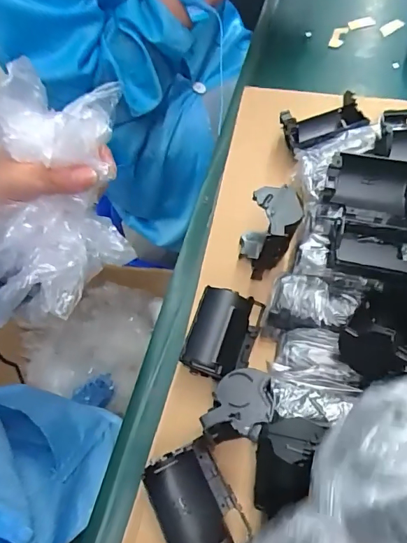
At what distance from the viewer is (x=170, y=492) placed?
1.011 feet

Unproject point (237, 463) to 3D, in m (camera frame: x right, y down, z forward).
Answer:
(0.025, 0.143, 0.320)

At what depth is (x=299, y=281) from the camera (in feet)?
1.07

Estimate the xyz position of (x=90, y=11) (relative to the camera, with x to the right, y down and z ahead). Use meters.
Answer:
(-0.129, -0.296, 0.490)

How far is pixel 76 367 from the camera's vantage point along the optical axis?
985mm

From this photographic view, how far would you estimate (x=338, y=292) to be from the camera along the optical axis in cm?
32.2

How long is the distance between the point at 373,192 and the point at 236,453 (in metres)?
0.23

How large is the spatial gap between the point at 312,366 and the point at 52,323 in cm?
84.0

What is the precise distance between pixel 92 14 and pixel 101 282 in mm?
602

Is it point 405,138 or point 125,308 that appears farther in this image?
point 125,308

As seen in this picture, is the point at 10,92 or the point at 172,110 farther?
the point at 172,110

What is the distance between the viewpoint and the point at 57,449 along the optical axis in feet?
1.38

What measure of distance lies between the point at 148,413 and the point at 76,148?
0.21 metres

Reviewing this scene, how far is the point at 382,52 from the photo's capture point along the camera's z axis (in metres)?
0.49

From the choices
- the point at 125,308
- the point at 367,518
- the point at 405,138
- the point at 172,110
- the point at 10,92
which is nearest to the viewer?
the point at 367,518

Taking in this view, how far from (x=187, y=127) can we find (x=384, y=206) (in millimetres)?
386

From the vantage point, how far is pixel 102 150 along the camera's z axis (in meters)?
0.29

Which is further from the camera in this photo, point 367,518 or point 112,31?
point 112,31

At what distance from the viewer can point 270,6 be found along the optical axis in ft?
1.78

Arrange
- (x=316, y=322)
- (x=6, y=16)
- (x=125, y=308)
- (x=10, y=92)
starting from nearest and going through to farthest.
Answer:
(x=10, y=92) → (x=316, y=322) → (x=6, y=16) → (x=125, y=308)

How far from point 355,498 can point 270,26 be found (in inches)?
21.63

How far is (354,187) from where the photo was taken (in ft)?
1.14

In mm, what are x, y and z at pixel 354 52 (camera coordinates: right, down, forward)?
(178, -258, 506)
